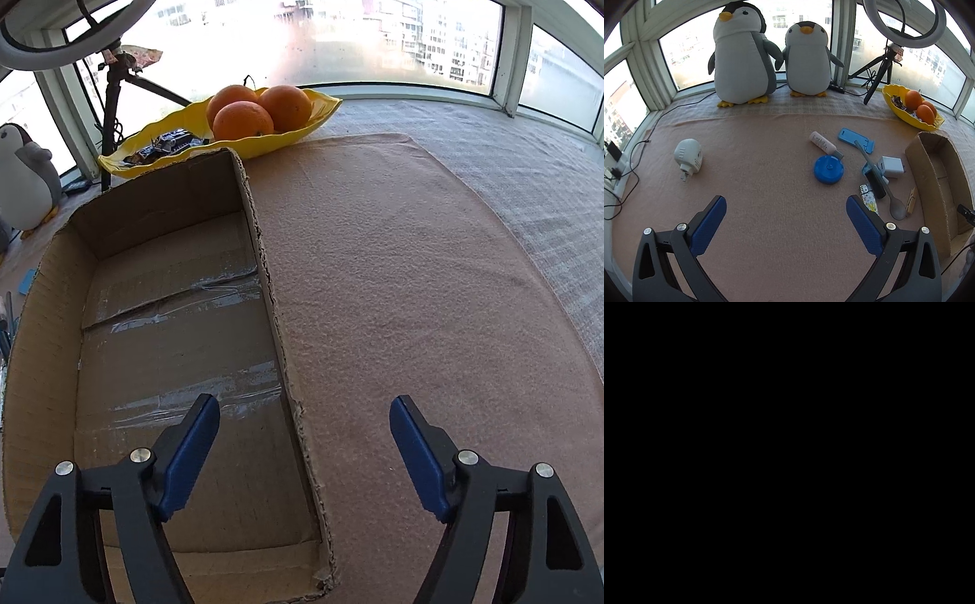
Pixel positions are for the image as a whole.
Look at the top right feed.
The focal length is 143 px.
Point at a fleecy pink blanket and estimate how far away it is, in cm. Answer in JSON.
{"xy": [766, 209], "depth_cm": 19.6}
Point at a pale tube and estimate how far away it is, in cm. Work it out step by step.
Position in the image: (822, 142)
Endpoints: (810, 133), (842, 158)
Apparent size = √((842 − 810)² + (158 − 133)²) = 41 px
Actual size ≈ 7.1 cm
Depth = focal length × actual size ÷ apparent size = 143 × 7.1 ÷ 41 = 24.8 cm
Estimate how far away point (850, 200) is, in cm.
10.0
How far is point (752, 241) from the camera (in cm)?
16.7
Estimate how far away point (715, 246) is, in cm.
15.8
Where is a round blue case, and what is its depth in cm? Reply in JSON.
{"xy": [828, 169], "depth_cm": 21.5}
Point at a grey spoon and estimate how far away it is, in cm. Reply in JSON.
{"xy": [898, 210], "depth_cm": 17.3}
